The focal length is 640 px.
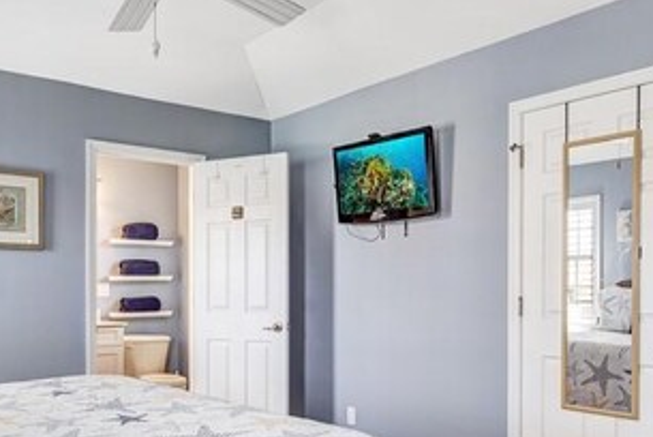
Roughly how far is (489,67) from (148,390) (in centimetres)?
244

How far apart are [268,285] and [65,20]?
79.9 inches

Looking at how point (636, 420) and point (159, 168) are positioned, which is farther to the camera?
point (159, 168)

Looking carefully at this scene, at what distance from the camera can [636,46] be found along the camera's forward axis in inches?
119

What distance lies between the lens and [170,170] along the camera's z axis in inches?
246

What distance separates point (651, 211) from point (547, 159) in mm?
565

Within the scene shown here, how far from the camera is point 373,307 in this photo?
13.4 feet

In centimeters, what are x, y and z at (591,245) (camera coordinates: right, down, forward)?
(123, 14, 306)

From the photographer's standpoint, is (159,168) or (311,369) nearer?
(311,369)

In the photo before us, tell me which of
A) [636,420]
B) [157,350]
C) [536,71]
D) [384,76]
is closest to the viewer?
[636,420]

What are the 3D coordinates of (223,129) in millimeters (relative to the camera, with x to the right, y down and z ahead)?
(-773, -644, 4813)

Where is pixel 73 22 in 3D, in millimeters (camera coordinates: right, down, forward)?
(-1447, -1103, 3706)

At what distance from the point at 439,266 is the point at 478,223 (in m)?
0.35

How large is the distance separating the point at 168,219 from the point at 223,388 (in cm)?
229

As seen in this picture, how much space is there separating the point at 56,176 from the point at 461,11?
255 centimetres

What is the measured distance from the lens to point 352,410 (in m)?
4.20

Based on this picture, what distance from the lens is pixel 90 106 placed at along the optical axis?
13.7 feet

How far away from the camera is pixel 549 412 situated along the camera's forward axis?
3.15m

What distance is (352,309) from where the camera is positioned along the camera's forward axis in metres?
4.24

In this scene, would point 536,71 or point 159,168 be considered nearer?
point 536,71

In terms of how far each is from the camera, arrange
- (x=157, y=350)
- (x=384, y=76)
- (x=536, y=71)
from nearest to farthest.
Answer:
(x=536, y=71), (x=384, y=76), (x=157, y=350)

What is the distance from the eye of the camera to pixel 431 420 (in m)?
3.68

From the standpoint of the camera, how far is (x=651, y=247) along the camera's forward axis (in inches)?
113
